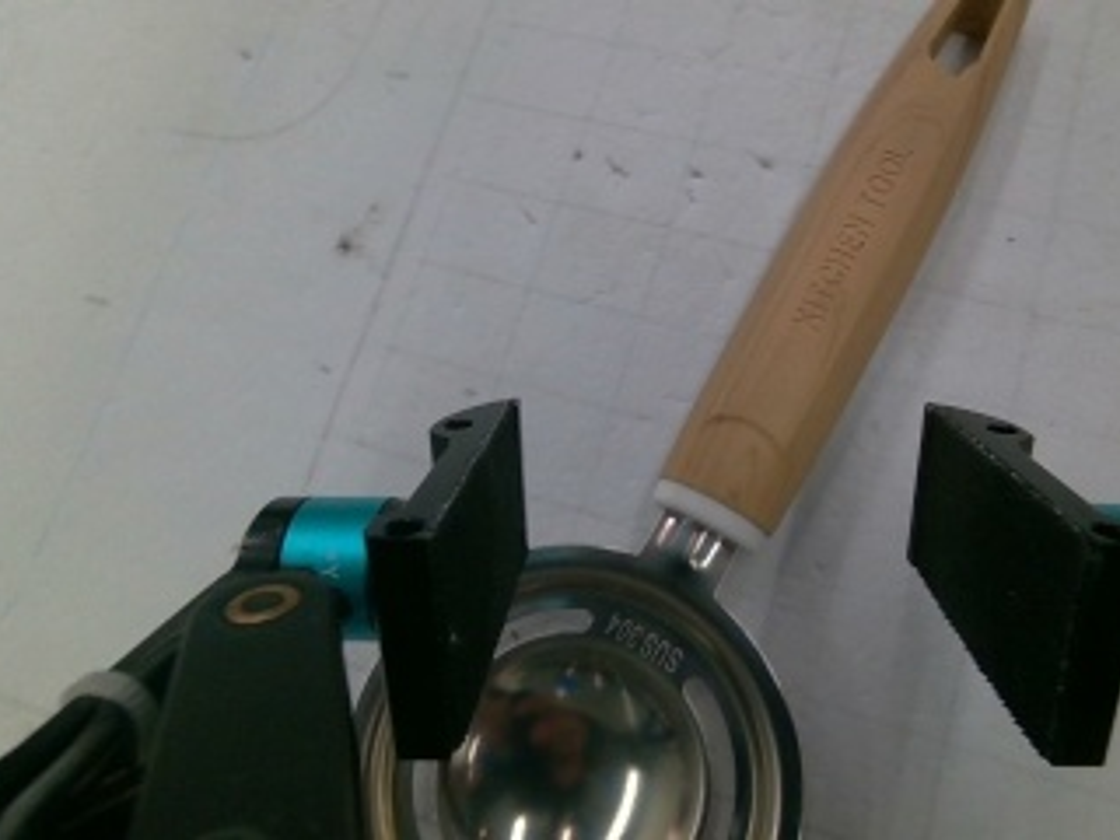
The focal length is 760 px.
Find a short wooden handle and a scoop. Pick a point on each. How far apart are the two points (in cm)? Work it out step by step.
Short wooden handle: pixel (845, 264), depth ≈ 12.8 cm
Scoop: pixel (628, 743), depth ≈ 12.2 cm
Offset in the image plane ≈ 8.6 cm
Depth offset = 12.8 − 12.2 = 0.6 cm
Total distance = √(offset in the image plane² + depth offset²) = √(8.6² + 0.6²) = 8.6 cm
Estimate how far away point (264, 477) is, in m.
0.15
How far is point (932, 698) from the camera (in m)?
0.13
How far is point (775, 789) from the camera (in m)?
0.12
